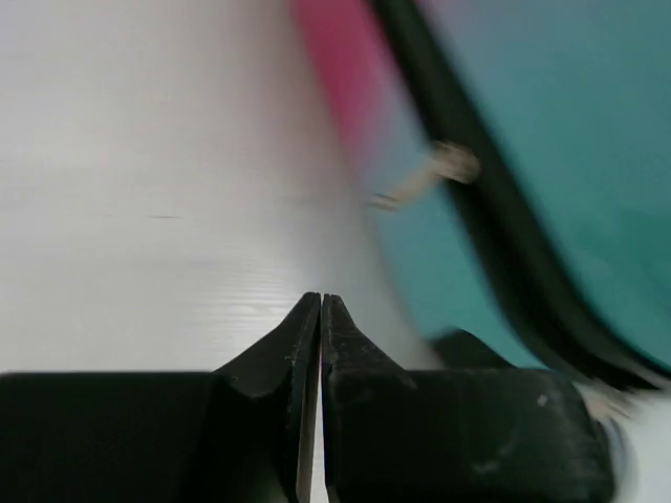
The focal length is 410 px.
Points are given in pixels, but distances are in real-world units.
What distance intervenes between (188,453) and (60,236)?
0.778 ft

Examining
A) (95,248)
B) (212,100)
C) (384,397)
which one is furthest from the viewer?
(212,100)

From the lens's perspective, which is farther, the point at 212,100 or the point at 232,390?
the point at 212,100

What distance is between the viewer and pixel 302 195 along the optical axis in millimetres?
269

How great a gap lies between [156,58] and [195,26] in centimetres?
4.6

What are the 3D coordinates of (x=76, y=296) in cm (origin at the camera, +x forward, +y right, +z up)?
(20.9, -13.6, -2.1)

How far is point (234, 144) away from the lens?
0.272m

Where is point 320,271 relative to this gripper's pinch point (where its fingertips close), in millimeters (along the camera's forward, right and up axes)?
(102, -3, 7)

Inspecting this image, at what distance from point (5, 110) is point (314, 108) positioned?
0.636 feet

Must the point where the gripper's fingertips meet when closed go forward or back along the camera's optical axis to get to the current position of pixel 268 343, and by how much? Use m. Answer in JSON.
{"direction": "back", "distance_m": 0.056}

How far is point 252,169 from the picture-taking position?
10.54 inches

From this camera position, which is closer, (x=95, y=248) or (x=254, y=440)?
(x=254, y=440)

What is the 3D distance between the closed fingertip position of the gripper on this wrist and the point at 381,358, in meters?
0.067

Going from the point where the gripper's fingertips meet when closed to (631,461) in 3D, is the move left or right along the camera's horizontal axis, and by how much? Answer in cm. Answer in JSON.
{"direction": "right", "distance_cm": 19.9}

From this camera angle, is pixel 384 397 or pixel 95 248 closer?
pixel 384 397

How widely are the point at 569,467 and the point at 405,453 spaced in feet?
0.037

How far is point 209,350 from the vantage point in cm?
21.7

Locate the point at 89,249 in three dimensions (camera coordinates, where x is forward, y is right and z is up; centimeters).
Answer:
(22.0, -13.5, 0.3)

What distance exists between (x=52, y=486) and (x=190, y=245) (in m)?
0.221

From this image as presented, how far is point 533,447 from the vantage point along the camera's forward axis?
28mm

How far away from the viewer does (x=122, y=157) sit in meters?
0.247

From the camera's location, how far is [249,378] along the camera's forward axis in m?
0.072

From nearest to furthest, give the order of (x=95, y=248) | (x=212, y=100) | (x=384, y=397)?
(x=384, y=397), (x=95, y=248), (x=212, y=100)

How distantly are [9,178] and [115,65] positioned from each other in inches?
4.15

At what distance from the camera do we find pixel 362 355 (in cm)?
8.5

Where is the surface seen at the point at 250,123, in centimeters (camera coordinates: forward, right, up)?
(28.2, -5.9, 9.4)

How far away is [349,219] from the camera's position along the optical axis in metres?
0.271
